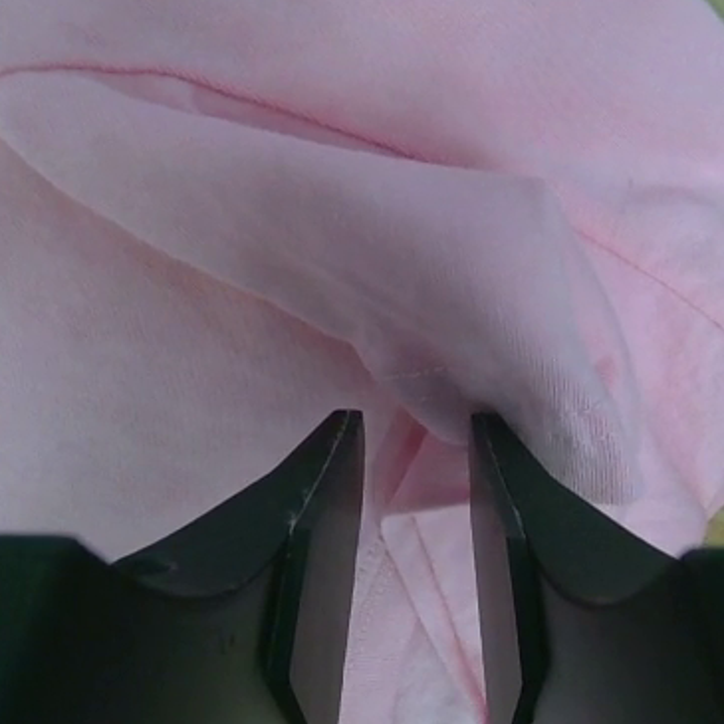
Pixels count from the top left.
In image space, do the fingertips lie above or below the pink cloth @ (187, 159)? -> Below
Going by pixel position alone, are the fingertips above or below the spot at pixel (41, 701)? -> Above
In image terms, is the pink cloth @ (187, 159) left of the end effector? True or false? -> True
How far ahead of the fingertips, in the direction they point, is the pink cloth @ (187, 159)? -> About 0.9in
